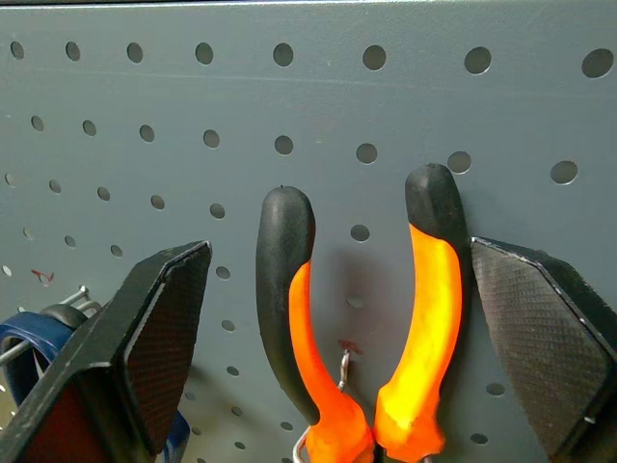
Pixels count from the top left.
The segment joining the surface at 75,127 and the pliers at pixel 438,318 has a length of 6.0 in.
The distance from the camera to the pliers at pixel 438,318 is 4.4 in.
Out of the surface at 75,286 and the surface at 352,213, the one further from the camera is the surface at 75,286.
